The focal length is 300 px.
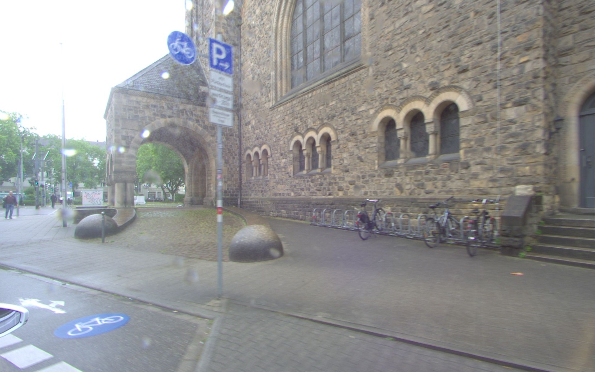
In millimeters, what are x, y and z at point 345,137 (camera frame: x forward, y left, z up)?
(11990, -1875, 2067)

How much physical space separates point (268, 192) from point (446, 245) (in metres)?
10.7

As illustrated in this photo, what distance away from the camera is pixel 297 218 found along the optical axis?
567 inches

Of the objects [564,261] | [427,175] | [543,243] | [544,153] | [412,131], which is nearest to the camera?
[564,261]

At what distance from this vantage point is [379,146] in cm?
1072

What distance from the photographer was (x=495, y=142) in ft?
25.0

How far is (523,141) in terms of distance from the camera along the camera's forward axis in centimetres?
714

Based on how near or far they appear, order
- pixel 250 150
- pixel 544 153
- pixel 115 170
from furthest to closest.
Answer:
pixel 250 150, pixel 115 170, pixel 544 153

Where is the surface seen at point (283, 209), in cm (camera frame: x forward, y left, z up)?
(1553, 75, -85)

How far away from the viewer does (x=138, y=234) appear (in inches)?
414

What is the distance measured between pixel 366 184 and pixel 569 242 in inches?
237

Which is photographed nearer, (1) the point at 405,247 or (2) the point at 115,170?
(1) the point at 405,247

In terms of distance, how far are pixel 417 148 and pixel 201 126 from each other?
521 inches

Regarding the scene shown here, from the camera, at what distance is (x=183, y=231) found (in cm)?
1093

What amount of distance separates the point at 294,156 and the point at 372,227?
22.7 ft

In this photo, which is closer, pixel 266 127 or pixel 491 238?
pixel 491 238

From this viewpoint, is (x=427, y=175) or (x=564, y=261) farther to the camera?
(x=427, y=175)

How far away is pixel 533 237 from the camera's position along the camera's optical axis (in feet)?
20.8

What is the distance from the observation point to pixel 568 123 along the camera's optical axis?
729 cm

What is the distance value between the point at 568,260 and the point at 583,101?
3.95m

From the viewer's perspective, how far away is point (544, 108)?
6.84m

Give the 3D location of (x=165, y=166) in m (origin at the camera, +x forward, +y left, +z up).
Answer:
(65.25, 28.50, 5.21)

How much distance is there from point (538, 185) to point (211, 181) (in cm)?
1678
